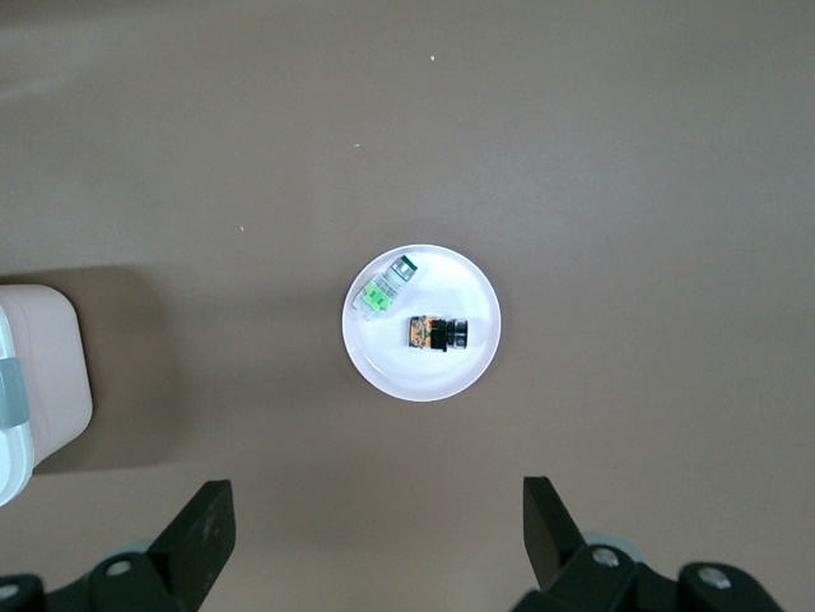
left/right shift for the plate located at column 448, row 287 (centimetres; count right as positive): 6.0
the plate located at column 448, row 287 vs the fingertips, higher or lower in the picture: higher
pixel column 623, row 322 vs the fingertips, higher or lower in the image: higher
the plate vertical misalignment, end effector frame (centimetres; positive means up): 3.5
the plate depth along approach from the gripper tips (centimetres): 42.5
